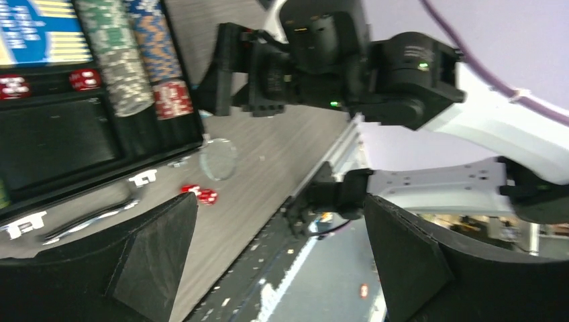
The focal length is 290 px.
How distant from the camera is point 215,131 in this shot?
43.1 cm

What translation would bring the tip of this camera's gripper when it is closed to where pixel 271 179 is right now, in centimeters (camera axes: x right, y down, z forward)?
(-2.0, 1.4, 37.7)

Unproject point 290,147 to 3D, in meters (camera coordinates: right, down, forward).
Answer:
(0.013, -0.027, 0.580)

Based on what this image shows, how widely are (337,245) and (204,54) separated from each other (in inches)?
20.20

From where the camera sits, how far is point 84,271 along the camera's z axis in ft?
0.215

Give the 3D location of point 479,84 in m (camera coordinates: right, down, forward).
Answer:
(0.182, -0.072, 0.268)

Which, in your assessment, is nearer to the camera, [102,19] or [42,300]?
[42,300]

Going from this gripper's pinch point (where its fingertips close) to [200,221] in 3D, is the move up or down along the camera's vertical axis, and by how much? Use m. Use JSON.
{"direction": "down", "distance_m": 0.064}

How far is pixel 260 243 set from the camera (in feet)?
1.605

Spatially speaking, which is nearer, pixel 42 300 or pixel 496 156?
pixel 42 300

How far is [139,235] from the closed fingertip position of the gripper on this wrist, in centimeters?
7.3

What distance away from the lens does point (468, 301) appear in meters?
0.065

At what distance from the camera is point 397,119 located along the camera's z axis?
10.64 inches

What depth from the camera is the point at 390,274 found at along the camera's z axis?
0.113 meters

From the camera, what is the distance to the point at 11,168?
24.3cm

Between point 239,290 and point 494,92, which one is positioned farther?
point 239,290

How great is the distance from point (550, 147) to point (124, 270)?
0.370 meters

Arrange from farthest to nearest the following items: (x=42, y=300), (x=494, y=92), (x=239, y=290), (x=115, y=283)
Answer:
(x=239, y=290) → (x=494, y=92) → (x=115, y=283) → (x=42, y=300)

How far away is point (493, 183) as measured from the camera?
0.381 meters

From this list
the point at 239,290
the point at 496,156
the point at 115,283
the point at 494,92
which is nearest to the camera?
the point at 115,283

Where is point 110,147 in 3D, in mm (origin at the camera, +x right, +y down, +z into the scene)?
(-185, -15, 306)

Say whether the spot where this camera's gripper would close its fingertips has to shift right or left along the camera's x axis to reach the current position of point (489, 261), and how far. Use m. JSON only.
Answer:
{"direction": "right", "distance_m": 0.046}

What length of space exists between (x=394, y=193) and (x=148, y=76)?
393 millimetres

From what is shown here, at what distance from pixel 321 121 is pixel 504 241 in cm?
65.2

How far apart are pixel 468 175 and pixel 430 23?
36.1 cm

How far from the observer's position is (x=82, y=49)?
273mm

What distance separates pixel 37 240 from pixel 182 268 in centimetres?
21.9
